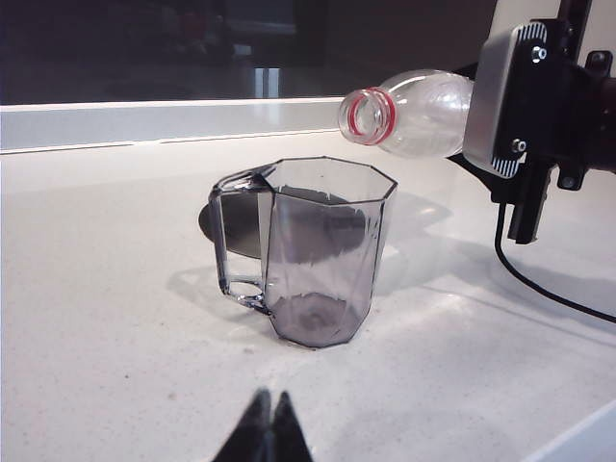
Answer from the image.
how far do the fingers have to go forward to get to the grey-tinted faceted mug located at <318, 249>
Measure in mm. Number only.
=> 143
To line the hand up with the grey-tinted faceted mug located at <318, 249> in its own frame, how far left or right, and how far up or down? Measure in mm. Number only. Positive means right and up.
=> [9, -47]
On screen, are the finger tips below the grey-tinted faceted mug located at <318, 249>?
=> yes
